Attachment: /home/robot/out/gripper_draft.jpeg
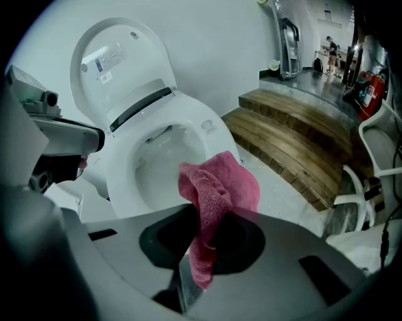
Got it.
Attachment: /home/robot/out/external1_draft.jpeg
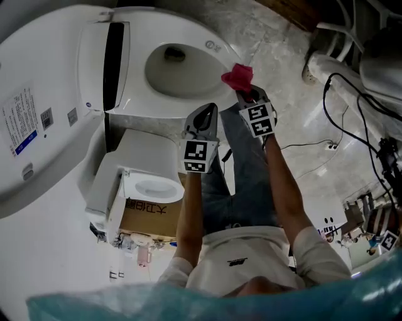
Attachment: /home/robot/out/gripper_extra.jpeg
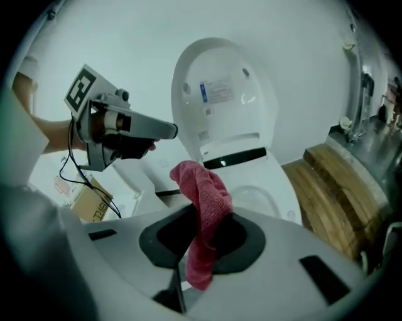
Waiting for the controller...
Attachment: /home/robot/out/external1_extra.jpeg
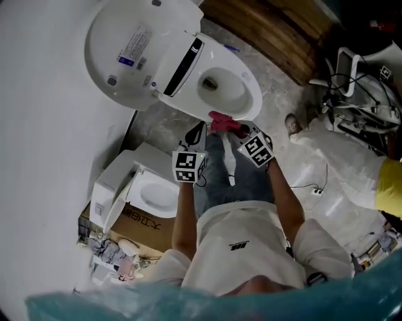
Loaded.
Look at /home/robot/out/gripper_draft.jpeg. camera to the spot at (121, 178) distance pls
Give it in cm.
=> I'd say 20.7 cm.
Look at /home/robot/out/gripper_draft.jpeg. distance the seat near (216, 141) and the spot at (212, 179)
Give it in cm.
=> Around 10.1 cm, point to point.
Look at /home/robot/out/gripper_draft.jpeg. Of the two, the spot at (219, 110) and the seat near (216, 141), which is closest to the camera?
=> It looks like the seat near (216, 141) is nearer.
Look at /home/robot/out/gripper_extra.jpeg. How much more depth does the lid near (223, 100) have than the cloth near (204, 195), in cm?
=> 29.9 cm.
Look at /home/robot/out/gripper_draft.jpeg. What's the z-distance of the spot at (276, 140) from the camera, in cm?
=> 53.3 cm.
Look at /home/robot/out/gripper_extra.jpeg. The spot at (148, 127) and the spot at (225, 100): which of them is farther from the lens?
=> Looks like the spot at (225, 100).
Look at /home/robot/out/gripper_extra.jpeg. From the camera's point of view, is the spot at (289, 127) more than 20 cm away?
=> Yes
